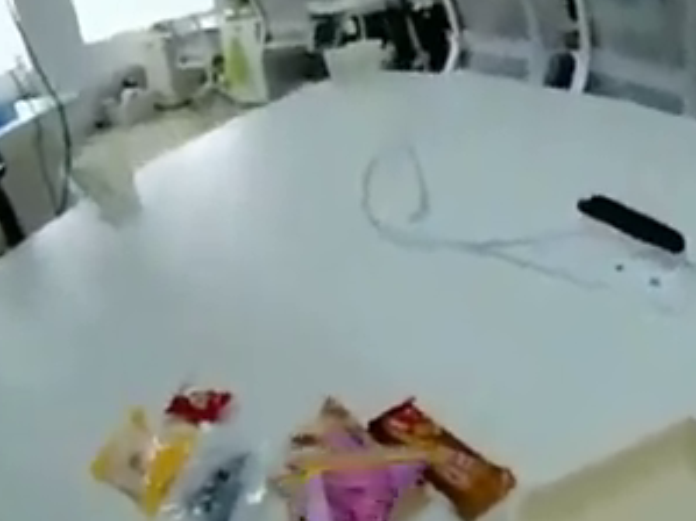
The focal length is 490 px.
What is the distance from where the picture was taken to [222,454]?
26.3 centimetres

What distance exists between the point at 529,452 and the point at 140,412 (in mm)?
246

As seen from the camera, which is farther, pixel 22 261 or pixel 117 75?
pixel 117 75

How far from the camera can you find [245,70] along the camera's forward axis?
12.496ft

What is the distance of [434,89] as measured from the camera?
0.90 meters

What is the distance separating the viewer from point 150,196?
0.63m

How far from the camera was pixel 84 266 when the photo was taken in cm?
49.6

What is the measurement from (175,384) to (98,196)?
0.36 meters

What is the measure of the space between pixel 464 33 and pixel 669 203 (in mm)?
1751

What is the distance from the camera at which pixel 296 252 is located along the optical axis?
45.4 centimetres

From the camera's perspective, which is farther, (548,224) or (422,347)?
(548,224)

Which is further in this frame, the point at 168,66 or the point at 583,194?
the point at 168,66

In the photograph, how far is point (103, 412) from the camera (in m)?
0.31

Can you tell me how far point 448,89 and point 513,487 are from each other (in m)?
0.81

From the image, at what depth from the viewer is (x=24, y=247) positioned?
1.896ft

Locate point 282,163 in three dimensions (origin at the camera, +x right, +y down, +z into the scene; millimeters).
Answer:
(-86, -130, 648)

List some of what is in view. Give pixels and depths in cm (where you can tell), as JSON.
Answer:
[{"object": "small red packet", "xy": [201, 405], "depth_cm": 29.1}, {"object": "cable", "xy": [487, 247]}, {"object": "black remote", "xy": [631, 224], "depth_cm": 41.3}]

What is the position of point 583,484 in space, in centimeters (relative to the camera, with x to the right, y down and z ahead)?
(11.5, 10.5, 20.1)
